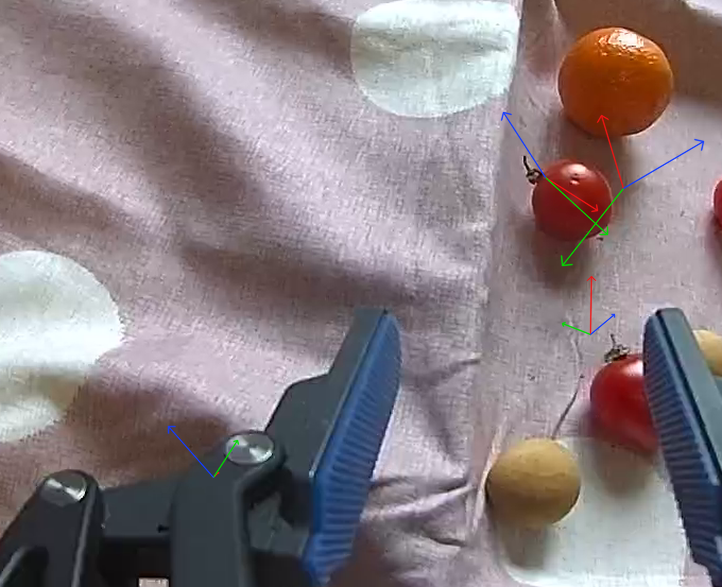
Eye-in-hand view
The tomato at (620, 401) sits 185 mm from the camera.
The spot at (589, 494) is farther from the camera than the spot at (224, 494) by 112 mm.
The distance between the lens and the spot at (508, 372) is 206 mm.
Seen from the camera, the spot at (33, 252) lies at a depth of 191 mm.
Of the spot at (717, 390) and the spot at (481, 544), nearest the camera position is the spot at (717, 390).
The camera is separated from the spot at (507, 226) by 226 mm.
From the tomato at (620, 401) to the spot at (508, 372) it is 37 mm.
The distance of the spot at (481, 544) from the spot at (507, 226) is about 112 mm.
